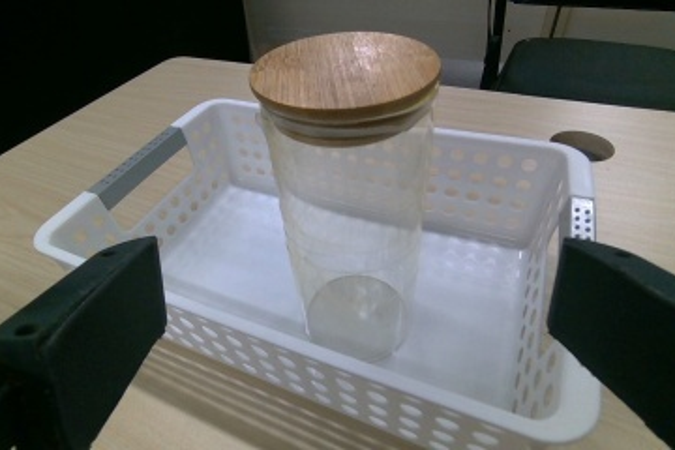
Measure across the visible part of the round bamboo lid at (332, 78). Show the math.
Real span ≈ 6.3 cm
Edge pixels: (250, 78), (437, 78)
Apparent span = 437 − 250 = 187 px
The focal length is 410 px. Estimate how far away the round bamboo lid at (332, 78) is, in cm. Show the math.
Depth = focal length × real span ÷ apparent span = 410 × 6.3 ÷ 187 = 13.8 cm
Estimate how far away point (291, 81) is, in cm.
13.6
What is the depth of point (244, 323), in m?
0.17
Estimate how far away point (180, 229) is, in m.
0.31
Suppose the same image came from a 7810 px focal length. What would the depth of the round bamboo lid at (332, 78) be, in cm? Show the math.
Depth = focal length × real span ÷ apparent span = 7810 × 6.3 ÷ 187 = 263.1 cm
